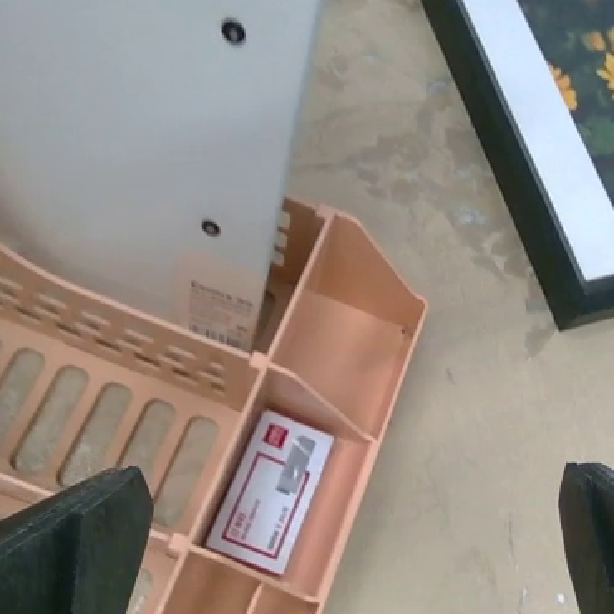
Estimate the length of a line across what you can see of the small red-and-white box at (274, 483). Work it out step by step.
Real size ≈ 6.8 cm
Edges: (242, 561), (299, 423)
Apparent size = √((299 − 242)² + (561 − 423)²) = 149 px
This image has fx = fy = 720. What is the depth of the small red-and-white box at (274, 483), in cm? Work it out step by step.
Depth = focal length × real size / apparent size = 720 × 6.8 / 149 = 32.9 cm
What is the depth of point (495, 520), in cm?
39.1
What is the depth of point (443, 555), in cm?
37.9
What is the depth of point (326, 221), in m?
0.328
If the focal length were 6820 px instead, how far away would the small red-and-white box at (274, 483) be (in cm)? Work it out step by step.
Depth = focal length × real size / apparent size = 6820 × 6.8 / 149 = 311.2 cm
